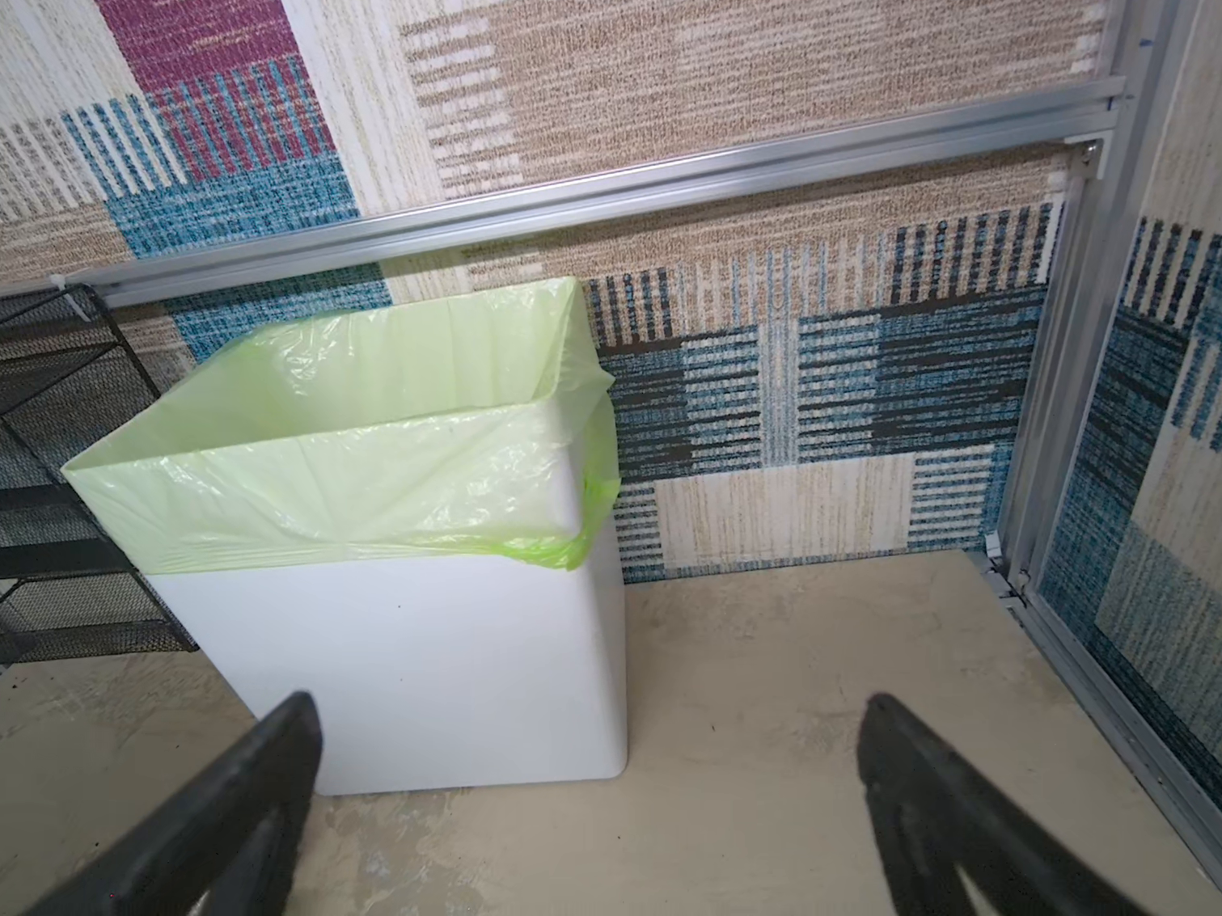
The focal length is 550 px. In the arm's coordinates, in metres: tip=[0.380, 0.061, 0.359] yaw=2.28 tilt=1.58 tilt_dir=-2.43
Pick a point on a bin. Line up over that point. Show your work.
Bin: pixel (355, 500)
Going straight down, the gripper lands: below the image
Offset right in the image ≈ -0.136 m
Offset up in the image ≈ 0.185 m
Image right, in the arm's axes = (cos(yaw), sin(yaw)) = (cos(2.28), sin(2.28)) = (-0.651, 0.759)
Image up, in the arm's axes = (-sin(yaw), cos(yaw)) = (-0.759, -0.651)
Move = offset right × image right + offset up × image up = -0.136 × (-0.651, 0.759) + 0.185 × (-0.759, -0.651) = (-0.052, -0.224) m
New position = tip + move = (0.380, 0.061) + (-0.052, -0.224) = (0.328, -0.163) m
Length of the move = √((-0.052)² + (-0.224)²) = 0.230 m
Lined up before moving (within 0.02 m)? 0.230 ≥ 0.02, so no
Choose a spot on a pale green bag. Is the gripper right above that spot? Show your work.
Pale green bag: pixel (361, 436)
Going straight down, the gripper lands: below the image
Offset right in the image ≈ -0.118 m
Offset up in the image ≈ 0.183 m
Image right, in the arm's axes = (cos(yaw), sin(yaw)) = (cos(2.28), sin(2.28)) = (-0.651, 0.759)
Image up, in the arm's axes = (-sin(yaw), cos(yaw)) = (-0.759, -0.651)
Move = offset right × image right + offset up × image up = -0.118 × (-0.651, 0.759) + 0.183 × (-0.759, -0.651) = (-0.062, -0.209) m
New position = tip + move = (0.380, 0.061) + (-0.062, -0.209) = (0.318, -0.148) m
Length of the move = √((-0.062)² + (-0.209)²) = 0.218 m
Lined up (within 0.02 m)? 0.218 ≥ 0.02, so no
